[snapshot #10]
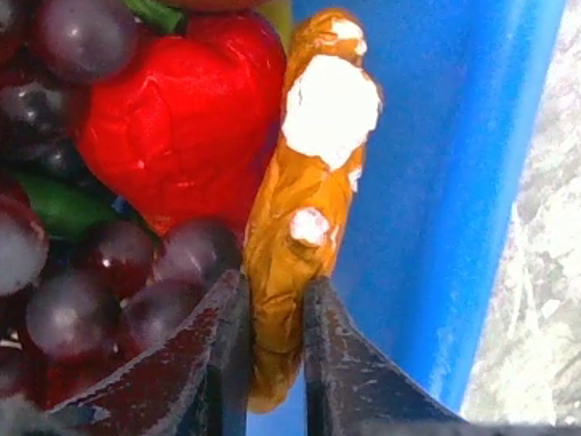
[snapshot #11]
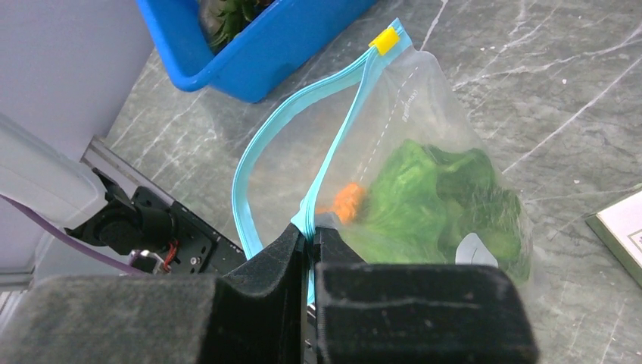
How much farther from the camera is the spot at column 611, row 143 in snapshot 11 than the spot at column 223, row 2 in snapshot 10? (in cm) 16.2
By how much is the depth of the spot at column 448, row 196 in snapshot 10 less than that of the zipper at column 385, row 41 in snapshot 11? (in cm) 2.8
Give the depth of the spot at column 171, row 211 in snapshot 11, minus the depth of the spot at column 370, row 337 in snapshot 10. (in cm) 34.1
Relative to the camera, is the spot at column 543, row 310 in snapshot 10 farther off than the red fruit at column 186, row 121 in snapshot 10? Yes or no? yes
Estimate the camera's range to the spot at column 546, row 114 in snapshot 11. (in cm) 34.2
